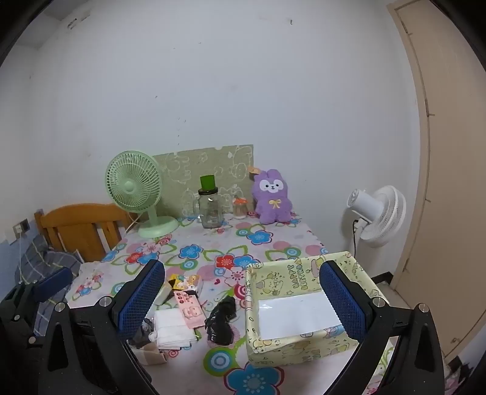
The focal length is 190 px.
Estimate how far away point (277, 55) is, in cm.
57.7
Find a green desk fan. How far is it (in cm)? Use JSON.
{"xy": [134, 176], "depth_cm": 50.5}
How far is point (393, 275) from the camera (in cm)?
102.4
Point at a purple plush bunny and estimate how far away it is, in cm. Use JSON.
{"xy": [274, 206], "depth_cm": 65.2}
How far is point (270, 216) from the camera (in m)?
0.654
